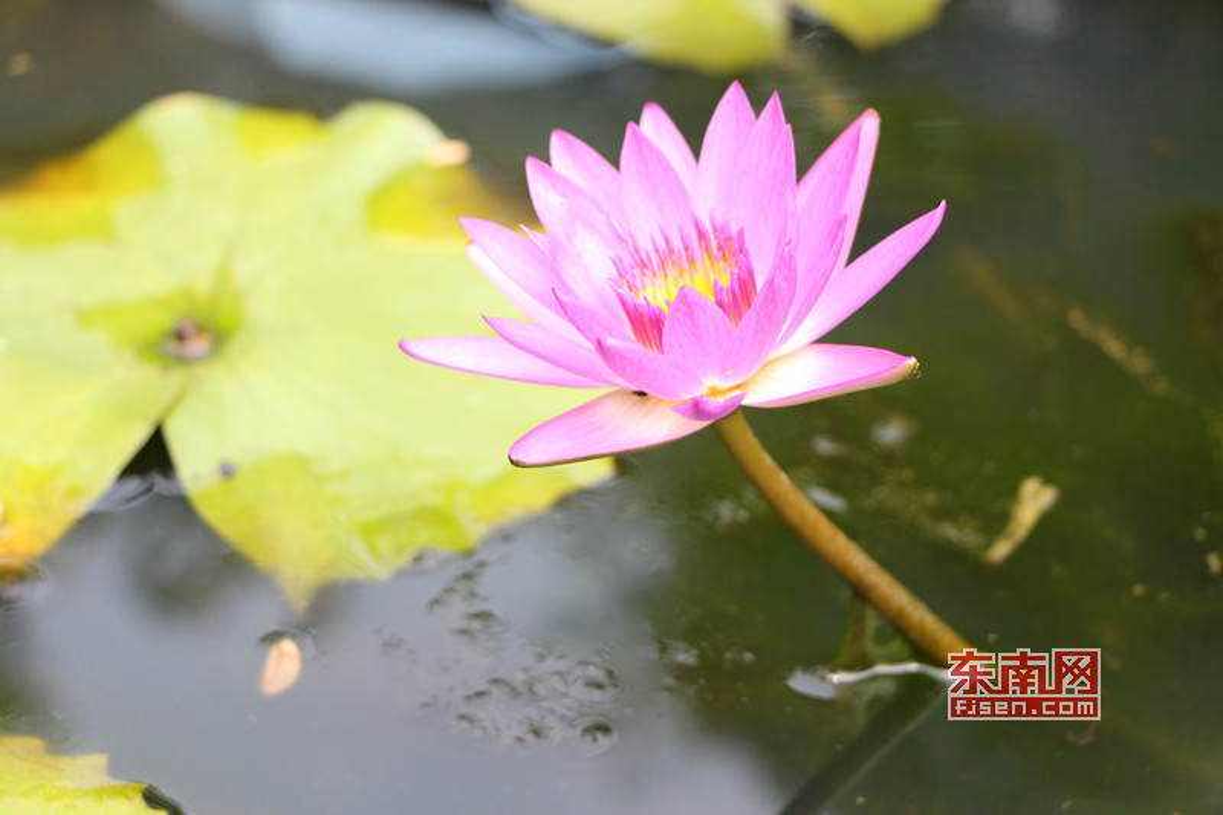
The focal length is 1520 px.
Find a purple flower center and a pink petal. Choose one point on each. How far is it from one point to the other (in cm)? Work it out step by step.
Purple flower center: at (682, 269), depth ≈ 31.4 cm
Pink petal: at (493, 360), depth ≈ 30.2 cm
Offset across the image ≈ 4.3 cm
Depth offset = 31.4 − 30.2 = 1.2 cm
Total distance = √(offset across the image² + depth offset²) = √(4.3² + 1.2²) = 4.5 cm
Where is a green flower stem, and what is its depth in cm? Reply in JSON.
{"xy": [836, 545], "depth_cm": 32.3}
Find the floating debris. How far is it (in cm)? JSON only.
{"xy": [1021, 517], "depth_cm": 37.5}
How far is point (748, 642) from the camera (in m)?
0.35
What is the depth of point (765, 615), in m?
0.36
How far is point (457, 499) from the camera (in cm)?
37.6
